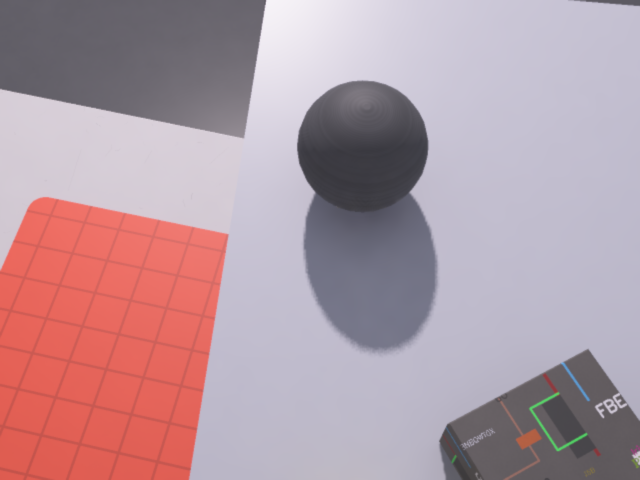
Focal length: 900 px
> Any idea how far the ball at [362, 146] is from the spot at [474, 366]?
About 0.120 m
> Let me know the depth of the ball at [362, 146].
About 0.428 m
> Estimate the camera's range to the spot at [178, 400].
About 0.728 m
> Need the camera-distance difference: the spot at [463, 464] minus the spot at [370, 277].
About -0.061 m
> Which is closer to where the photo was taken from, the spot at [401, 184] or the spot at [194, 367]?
The spot at [401, 184]
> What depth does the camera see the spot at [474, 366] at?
About 0.441 m
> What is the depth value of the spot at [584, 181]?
About 0.493 m
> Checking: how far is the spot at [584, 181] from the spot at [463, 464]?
About 0.180 m
